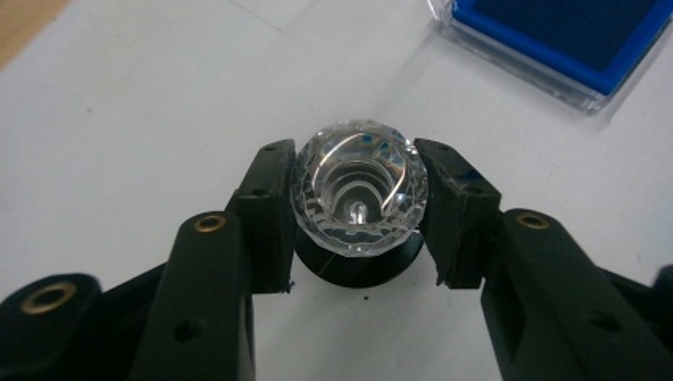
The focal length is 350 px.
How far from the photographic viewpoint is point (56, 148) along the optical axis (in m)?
0.21

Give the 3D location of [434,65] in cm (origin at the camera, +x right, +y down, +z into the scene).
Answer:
(5.1, -6.6, 17.9)

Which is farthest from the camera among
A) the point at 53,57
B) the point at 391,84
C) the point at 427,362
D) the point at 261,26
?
the point at 53,57

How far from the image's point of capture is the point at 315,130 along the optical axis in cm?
18.1

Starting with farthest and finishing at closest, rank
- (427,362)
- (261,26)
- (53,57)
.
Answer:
(53,57), (261,26), (427,362)

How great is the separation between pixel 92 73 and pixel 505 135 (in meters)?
0.25

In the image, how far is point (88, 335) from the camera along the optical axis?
0.06m

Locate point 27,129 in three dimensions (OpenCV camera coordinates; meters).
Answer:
(-0.194, -0.039, 0.215)

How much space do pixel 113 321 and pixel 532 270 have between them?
0.08 meters

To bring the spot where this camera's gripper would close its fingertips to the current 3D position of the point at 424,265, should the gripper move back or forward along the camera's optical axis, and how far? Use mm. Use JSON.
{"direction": "forward", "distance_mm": 47}

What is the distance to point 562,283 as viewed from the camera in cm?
5.8

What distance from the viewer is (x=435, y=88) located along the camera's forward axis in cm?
17.6

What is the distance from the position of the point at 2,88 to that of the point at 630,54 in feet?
1.17

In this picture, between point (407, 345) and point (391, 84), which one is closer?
point (407, 345)

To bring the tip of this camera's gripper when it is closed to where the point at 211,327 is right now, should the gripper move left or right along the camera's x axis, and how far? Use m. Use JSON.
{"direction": "left", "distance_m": 0.023}

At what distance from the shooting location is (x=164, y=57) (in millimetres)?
212

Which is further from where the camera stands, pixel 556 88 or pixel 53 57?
pixel 53 57

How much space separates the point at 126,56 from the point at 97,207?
0.10 metres

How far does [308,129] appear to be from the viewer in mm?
182

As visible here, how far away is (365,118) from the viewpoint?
0.584 feet

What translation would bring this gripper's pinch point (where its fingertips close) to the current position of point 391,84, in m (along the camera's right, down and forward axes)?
(0.024, -0.051, 0.073)

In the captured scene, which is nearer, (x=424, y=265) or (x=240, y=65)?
(x=424, y=265)

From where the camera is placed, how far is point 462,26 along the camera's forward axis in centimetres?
16.8

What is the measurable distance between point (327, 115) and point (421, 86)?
51 millimetres

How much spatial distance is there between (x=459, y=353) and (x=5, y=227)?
253mm

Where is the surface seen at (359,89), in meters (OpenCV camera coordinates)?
(0.012, -0.054, 0.183)

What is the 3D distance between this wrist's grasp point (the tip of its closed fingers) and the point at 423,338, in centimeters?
8.5
